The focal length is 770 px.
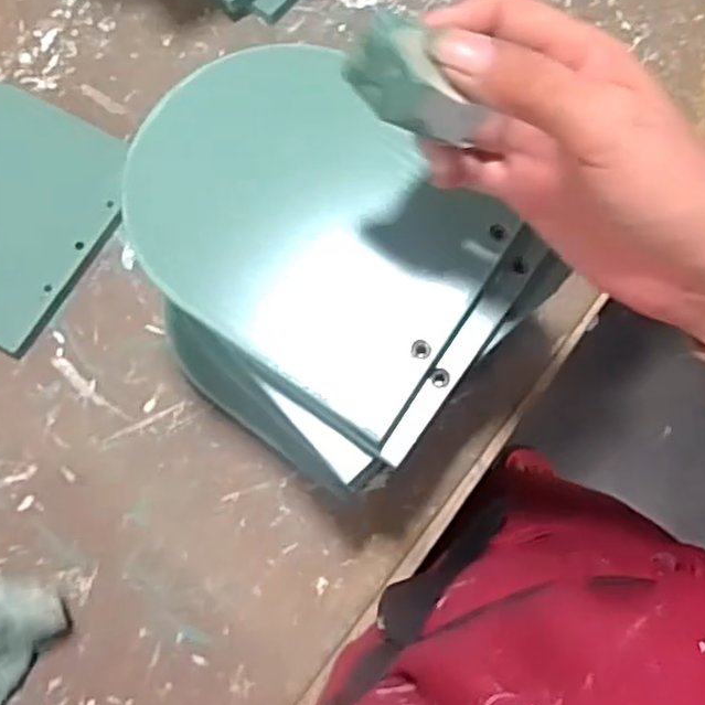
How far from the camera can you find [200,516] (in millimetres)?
463

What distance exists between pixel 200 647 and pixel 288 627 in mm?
48

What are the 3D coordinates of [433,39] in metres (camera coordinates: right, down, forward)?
(0.025, -0.096, 0.222)

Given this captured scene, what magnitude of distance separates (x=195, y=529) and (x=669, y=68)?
1.453 feet

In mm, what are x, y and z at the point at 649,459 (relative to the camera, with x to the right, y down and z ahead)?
(539, 189, 1387)

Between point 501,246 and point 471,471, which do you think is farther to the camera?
point 471,471

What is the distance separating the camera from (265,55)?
366 mm

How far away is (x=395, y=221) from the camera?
0.343m

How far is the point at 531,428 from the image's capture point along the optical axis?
4.566 ft

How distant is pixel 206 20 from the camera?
54.1 centimetres

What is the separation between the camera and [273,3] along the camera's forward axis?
0.533 m

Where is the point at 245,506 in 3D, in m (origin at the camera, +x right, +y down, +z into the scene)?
(-0.060, 0.086, 0.461)

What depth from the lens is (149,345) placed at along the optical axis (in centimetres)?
48.6

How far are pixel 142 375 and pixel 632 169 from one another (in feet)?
1.125

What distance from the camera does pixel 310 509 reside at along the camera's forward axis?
1.505 feet

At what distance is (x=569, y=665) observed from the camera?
0.842 ft

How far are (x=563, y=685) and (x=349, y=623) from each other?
0.699 ft

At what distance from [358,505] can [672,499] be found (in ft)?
3.589

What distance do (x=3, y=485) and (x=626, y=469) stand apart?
1.167m
